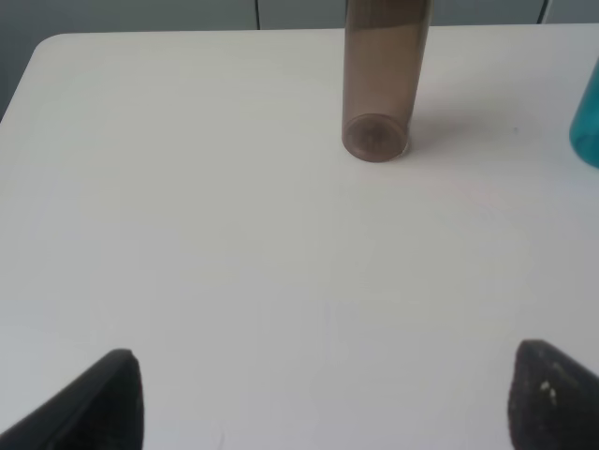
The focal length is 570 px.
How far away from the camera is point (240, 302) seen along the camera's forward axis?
42.0 centimetres

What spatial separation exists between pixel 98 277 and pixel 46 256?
0.048m

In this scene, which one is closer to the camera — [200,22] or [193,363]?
[193,363]

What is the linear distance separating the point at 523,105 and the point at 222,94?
30.1cm

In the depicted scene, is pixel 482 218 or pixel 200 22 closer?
pixel 482 218

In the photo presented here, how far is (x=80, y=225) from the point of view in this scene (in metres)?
0.464

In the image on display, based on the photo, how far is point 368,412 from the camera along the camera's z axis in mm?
370

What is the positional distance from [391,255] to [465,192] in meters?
0.099

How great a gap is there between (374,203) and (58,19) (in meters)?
0.524

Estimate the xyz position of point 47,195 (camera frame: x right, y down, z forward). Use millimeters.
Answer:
(-211, -22, 483)

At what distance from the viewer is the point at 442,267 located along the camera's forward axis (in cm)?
44.3

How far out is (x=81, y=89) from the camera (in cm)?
57.3

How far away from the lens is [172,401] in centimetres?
37.3

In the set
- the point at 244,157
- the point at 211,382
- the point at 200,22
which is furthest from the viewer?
the point at 200,22

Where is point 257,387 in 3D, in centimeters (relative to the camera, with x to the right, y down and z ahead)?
(-2.7, 11.0, 37.9)

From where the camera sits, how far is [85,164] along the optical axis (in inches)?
19.96

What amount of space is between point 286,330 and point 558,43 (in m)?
0.471

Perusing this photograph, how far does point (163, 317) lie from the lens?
0.412 metres

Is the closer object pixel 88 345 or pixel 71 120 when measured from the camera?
pixel 88 345

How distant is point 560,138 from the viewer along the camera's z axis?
0.541m

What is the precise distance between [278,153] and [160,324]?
0.638ft

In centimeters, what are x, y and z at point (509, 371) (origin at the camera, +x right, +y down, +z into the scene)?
(14.3, 10.2, 39.0)

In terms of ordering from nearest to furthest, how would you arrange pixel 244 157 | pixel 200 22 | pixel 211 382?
pixel 211 382 → pixel 244 157 → pixel 200 22
